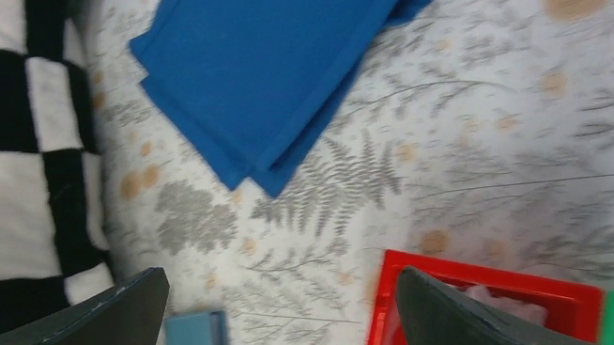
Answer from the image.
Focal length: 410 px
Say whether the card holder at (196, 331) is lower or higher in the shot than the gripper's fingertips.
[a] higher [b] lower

b

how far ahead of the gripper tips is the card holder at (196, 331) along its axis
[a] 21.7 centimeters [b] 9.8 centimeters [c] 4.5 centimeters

b

